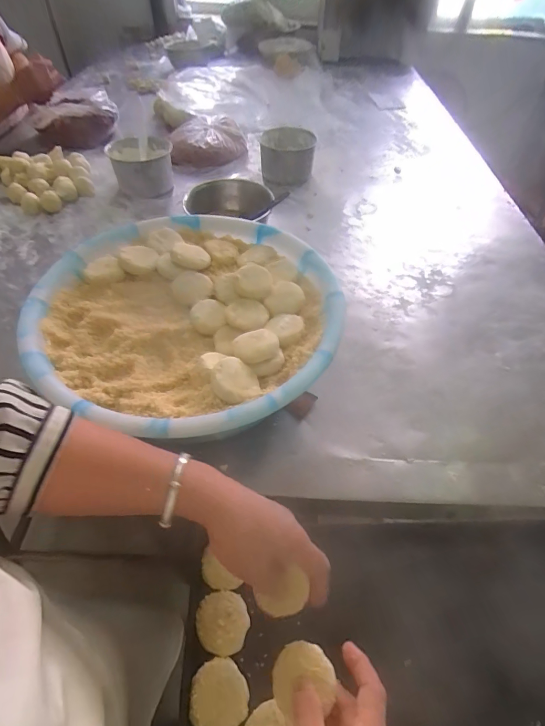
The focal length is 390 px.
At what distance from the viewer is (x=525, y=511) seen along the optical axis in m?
0.491

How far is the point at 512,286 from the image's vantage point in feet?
2.501

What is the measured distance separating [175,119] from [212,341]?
974 mm

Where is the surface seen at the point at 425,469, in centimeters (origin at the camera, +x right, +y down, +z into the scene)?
(20.3, 14.1, 51.4)

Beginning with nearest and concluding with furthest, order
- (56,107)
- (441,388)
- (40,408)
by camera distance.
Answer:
(40,408)
(441,388)
(56,107)

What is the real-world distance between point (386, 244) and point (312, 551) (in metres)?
0.673

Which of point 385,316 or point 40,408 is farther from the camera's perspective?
point 385,316

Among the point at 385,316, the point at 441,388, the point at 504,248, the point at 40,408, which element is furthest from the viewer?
the point at 504,248

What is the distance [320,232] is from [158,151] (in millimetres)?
442

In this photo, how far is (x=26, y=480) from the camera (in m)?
0.300

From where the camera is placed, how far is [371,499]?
1.605 ft

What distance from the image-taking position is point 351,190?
94.7cm

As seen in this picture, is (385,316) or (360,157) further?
(360,157)

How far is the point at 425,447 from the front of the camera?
53.3 centimetres

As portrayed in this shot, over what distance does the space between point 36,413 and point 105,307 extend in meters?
0.255

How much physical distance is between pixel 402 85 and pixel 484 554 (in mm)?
1675

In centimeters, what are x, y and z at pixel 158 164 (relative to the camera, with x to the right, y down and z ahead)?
(-25.2, -43.8, 85.6)

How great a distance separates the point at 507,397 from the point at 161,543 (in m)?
0.912

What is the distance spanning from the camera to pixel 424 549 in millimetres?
497

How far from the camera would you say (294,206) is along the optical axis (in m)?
0.917

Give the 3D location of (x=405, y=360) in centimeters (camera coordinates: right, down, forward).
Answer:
(21.1, -0.5, 61.6)

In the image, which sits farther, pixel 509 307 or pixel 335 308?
pixel 509 307

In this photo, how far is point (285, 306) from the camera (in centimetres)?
54.6
